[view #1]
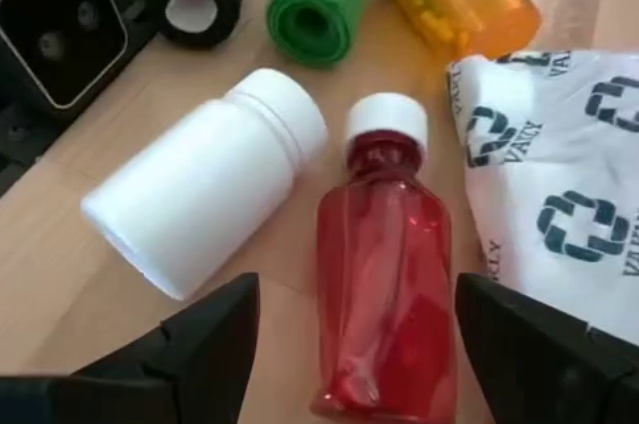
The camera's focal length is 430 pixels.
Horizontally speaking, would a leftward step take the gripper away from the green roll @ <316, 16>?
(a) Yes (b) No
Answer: (b)
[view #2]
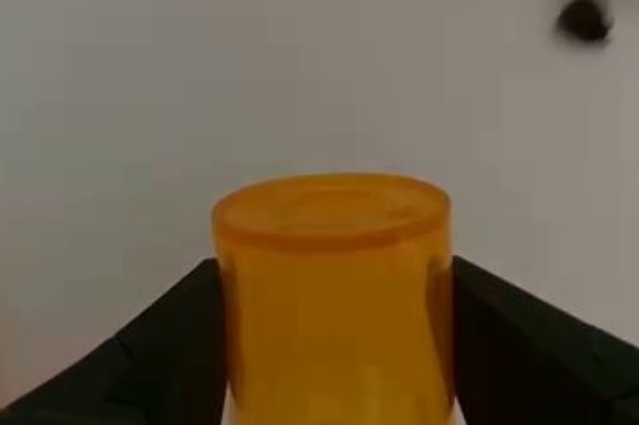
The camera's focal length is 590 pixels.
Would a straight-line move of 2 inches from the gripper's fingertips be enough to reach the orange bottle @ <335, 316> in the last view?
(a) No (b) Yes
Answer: (b)
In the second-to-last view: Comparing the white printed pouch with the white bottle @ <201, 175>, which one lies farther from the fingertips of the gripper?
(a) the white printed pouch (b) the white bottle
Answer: (a)
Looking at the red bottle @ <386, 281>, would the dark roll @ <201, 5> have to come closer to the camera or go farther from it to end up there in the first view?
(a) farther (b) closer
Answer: (b)
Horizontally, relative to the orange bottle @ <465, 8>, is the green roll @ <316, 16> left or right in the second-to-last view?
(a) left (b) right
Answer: (a)
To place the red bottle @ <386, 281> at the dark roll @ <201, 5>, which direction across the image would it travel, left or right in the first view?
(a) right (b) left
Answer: (b)
